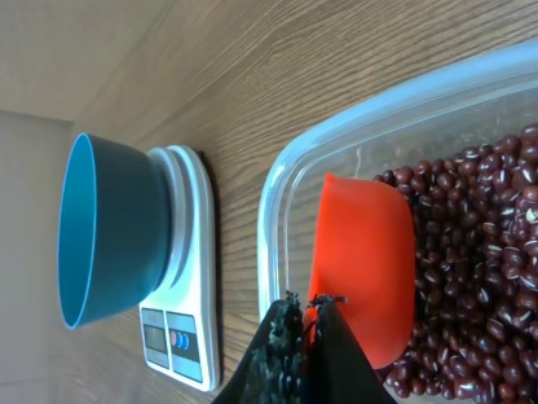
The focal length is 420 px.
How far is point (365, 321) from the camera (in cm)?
11.5
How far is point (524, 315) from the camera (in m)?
0.136
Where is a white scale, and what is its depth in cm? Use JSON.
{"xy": [177, 311], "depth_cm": 37.5}
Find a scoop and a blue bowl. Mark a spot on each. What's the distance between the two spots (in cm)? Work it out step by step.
Scoop: at (364, 244), depth ≈ 12.2 cm
Blue bowl: at (114, 227), depth ≈ 30.9 cm
Difference in the image plane ≈ 16.4 cm
Depth difference = 30.9 - 12.2 = 18.7 cm
Total distance = sqrt(difference in the image plane^2 + depth difference^2) = sqrt(16.4^2 + 18.7^2) = 24.9 cm
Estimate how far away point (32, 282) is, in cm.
100.0
